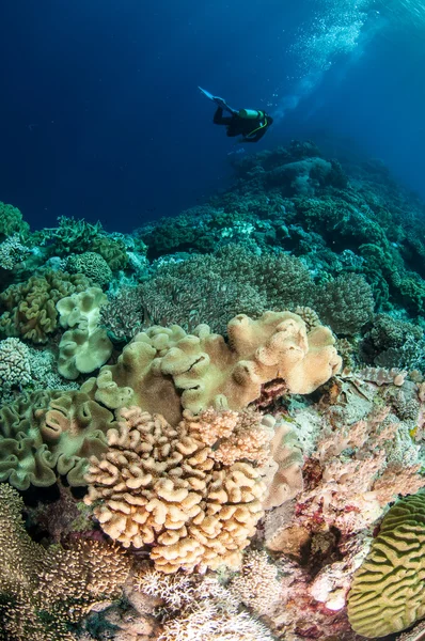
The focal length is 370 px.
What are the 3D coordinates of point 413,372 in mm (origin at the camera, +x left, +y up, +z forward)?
(-2755, -709, 5109)

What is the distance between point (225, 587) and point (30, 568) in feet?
4.80

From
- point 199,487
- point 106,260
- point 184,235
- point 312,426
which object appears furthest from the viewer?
point 184,235

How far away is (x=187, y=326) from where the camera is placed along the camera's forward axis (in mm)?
4254

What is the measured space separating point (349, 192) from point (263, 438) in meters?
21.4

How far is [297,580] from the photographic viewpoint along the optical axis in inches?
133

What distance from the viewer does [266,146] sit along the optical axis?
56.0 m

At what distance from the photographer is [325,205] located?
14930 mm

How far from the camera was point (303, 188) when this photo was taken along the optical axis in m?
20.5

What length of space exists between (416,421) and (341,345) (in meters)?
1.48

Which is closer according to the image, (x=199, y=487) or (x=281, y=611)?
(x=199, y=487)

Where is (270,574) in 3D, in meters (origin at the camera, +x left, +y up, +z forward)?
(-0.47, -2.06, 3.03)

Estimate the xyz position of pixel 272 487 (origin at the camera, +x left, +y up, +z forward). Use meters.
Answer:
(-0.49, -1.37, 3.06)

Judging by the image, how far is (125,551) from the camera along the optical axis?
8.59 ft

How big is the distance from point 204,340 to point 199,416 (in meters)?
0.81

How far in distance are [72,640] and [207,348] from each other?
2296 millimetres

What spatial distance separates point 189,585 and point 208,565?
25 centimetres

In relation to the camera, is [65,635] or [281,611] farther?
[281,611]

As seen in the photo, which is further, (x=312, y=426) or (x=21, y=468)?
(x=312, y=426)

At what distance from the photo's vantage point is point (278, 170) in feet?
73.0

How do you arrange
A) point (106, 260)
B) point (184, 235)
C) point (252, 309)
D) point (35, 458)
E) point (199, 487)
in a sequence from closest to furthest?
point (199, 487) < point (35, 458) < point (252, 309) < point (106, 260) < point (184, 235)

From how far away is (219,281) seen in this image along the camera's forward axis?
5.26 m

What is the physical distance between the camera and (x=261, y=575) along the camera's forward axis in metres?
3.00
